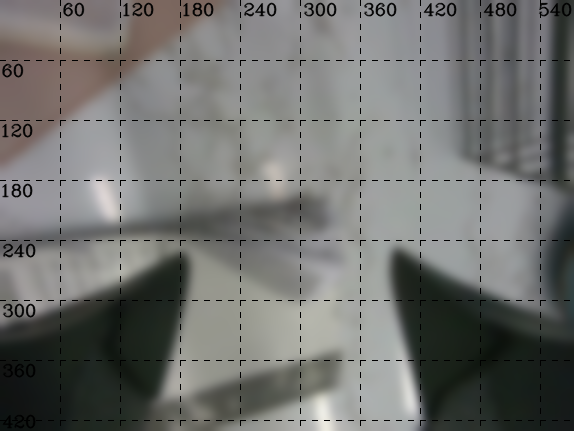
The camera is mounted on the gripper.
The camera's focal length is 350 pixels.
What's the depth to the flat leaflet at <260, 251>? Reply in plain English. Seen from the camera, the flat leaflet at <260, 251> lies at a depth of 25.3 cm.
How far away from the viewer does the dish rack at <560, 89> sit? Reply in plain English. In this image, the depth of the dish rack at <560, 89> is roughly 19.8 cm.
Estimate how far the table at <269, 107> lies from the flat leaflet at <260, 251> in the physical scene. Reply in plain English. The flat leaflet at <260, 251> and the table at <269, 107> sit about 10.5 cm from each other.
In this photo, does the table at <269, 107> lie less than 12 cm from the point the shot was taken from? No
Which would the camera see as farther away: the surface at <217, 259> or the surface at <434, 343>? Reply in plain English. As for the surface at <217, 259> and the surface at <434, 343>, the farther away is the surface at <217, 259>.
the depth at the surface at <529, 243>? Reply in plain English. The surface at <529, 243> lies at roughly 39.2 cm from the camera.
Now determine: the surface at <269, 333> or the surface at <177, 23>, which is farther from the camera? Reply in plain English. Of the surface at <269, 333> and the surface at <177, 23>, the one sitting further away is the surface at <269, 333>.
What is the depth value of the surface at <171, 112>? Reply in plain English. The picture puts the surface at <171, 112> at a depth of 23.7 cm.
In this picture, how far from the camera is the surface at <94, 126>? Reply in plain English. The surface at <94, 126> lies at roughly 22.3 cm from the camera.
